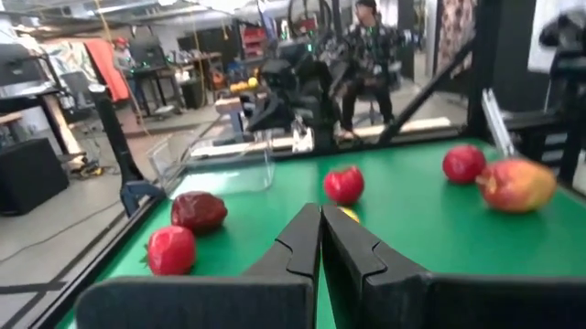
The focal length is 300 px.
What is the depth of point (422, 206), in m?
0.471
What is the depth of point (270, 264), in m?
0.062
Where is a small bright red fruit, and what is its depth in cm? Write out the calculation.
Pixel: (464, 160)
Opposite edges: (464, 145), (464, 183)
Span in pixels = 183 - 145 = 38 px
True span: about 6.5 cm
Distance from the camera = focal length * true span / span in pixels = 300 * 6.5 / 38 = 51.3 cm
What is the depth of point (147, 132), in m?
4.594
